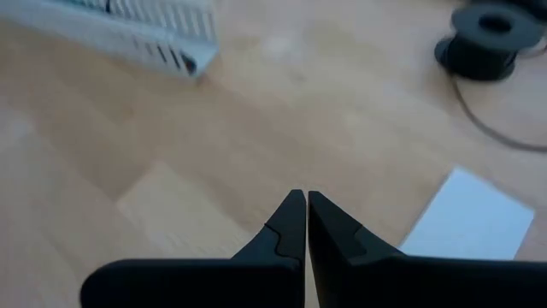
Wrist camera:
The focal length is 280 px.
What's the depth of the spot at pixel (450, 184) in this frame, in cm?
19.1
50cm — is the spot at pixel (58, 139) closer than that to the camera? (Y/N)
Y
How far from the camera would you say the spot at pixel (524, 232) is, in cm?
16.9
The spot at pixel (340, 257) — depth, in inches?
2.5
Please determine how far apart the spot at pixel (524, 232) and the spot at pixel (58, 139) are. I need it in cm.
35.9
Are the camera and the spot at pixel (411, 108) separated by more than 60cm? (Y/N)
N
